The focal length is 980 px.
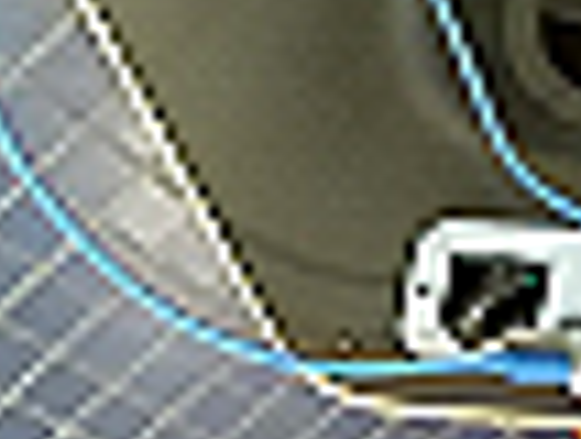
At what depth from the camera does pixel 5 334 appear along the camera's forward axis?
759 mm

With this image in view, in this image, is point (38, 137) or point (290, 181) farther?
point (38, 137)

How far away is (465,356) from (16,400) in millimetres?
530

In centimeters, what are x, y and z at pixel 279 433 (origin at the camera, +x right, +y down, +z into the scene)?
(-0.6, 18.2, 85.2)

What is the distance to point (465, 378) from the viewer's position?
0.351 meters

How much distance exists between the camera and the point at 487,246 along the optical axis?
13.49 inches

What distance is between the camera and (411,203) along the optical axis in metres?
0.335

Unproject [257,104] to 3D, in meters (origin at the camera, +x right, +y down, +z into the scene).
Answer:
(-0.009, -0.036, 0.313)

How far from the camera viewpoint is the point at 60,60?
659 mm

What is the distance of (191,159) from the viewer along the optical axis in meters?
0.320

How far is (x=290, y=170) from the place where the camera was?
1.063 ft

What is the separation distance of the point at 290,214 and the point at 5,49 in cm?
37.9

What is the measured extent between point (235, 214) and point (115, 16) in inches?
2.89

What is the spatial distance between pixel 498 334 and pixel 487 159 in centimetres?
6.6

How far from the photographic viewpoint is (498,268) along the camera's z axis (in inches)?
13.63

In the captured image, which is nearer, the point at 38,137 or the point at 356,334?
the point at 356,334

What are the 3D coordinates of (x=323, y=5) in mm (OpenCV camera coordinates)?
(11, -65, 301)

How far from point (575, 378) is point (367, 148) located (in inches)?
4.44

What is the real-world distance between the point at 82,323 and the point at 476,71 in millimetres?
527

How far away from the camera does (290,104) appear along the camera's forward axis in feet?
1.031
